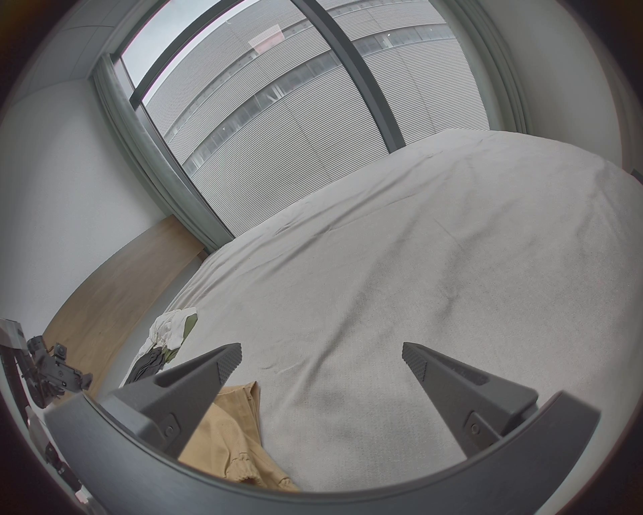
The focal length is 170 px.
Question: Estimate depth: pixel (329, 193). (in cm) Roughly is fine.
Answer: about 73 cm

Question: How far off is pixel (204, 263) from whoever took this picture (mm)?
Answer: about 1105 mm

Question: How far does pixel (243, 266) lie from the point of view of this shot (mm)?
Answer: about 567 mm

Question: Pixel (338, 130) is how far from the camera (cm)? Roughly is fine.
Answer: about 91 cm

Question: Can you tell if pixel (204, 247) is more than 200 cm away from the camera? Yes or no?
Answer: no

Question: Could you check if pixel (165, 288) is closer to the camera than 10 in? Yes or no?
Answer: no

